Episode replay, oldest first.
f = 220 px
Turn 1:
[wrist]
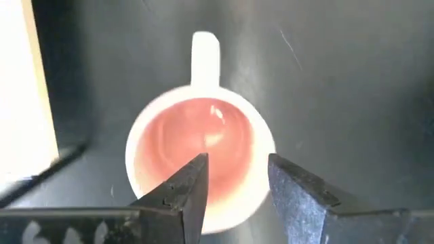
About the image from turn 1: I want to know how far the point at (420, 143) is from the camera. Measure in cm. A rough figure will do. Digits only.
25

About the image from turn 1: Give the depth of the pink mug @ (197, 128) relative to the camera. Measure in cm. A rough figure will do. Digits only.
22

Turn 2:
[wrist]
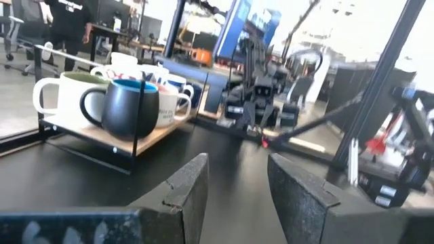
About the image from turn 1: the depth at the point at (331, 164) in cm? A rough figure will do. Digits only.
24

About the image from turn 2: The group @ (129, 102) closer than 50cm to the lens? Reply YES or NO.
YES

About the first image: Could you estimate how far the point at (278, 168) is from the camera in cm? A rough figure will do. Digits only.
9

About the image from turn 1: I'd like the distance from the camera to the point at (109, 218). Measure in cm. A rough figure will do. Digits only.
4

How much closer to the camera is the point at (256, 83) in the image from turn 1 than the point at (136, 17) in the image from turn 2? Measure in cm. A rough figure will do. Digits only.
388

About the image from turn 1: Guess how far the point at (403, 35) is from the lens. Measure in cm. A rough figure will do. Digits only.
23

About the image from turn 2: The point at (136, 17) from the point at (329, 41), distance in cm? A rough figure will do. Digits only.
376

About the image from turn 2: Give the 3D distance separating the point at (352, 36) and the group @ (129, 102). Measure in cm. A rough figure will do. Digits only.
495

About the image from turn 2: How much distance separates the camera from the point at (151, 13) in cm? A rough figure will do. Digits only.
425

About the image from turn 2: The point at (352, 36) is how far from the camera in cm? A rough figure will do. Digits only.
417

